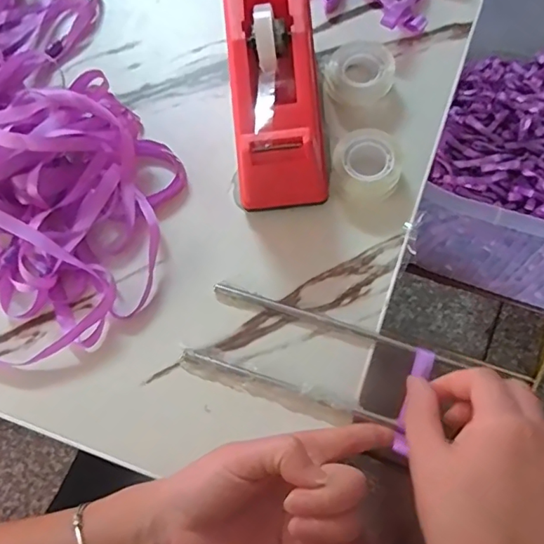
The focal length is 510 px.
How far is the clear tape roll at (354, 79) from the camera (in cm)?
37.6
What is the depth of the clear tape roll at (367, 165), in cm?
36.0
